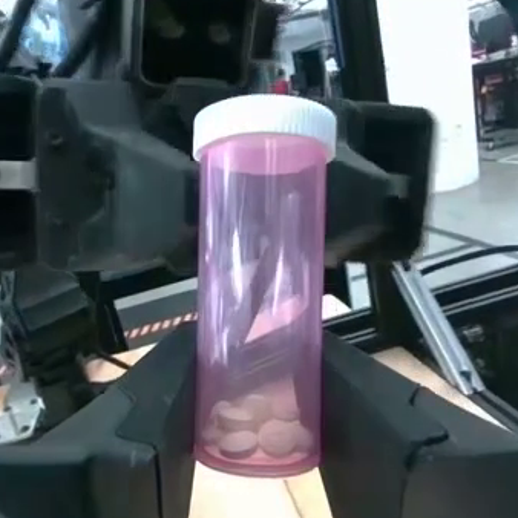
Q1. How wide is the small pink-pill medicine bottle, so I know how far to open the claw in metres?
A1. 0.022 metres.

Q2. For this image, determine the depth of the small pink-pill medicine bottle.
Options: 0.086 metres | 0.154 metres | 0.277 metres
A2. 0.086 metres

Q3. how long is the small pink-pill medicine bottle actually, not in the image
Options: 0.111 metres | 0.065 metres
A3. 0.065 metres

